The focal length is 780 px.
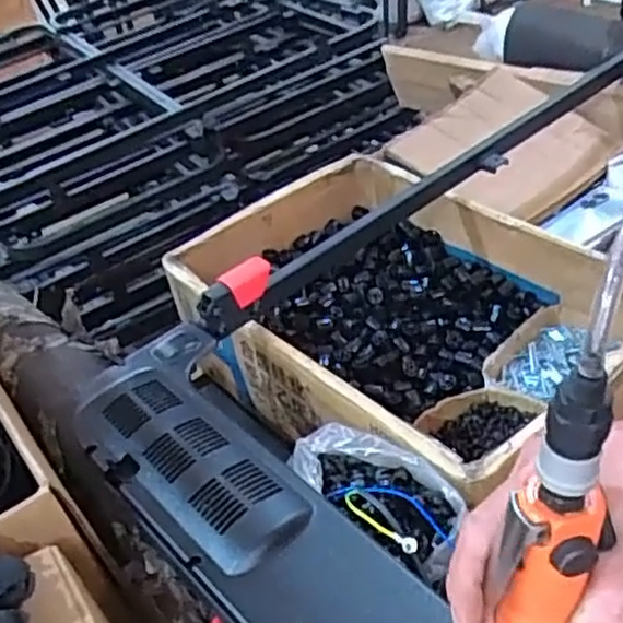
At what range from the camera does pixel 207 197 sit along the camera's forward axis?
1710 mm

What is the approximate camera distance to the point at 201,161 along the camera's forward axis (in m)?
1.702

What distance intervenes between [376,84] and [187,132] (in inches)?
19.59

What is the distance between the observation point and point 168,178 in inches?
67.13

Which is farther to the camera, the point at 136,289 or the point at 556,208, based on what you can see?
the point at 136,289

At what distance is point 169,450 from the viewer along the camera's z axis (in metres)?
0.652

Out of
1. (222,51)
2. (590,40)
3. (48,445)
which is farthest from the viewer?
(222,51)

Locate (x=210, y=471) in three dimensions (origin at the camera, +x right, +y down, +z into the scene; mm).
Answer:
(-82, 130, 630)

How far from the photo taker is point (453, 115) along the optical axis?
1253 mm

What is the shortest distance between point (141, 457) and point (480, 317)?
0.503m

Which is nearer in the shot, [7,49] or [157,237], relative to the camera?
[157,237]

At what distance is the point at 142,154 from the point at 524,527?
1.468 metres

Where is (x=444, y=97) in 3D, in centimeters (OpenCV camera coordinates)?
(26.4, -42.3, 157.4)

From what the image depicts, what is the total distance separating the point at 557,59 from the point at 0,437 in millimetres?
1068

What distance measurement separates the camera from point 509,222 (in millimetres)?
957

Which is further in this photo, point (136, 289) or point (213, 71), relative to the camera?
point (213, 71)

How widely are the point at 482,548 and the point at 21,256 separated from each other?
4.509 feet

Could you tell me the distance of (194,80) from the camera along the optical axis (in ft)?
7.711

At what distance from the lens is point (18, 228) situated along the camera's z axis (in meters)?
1.580

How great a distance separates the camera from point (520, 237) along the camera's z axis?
0.953 m

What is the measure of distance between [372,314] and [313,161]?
3.009 ft

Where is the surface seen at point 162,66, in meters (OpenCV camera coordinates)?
(-0.425, -0.699, 2.268)

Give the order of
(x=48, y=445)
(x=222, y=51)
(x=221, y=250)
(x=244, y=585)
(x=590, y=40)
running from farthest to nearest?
(x=222, y=51)
(x=590, y=40)
(x=221, y=250)
(x=48, y=445)
(x=244, y=585)
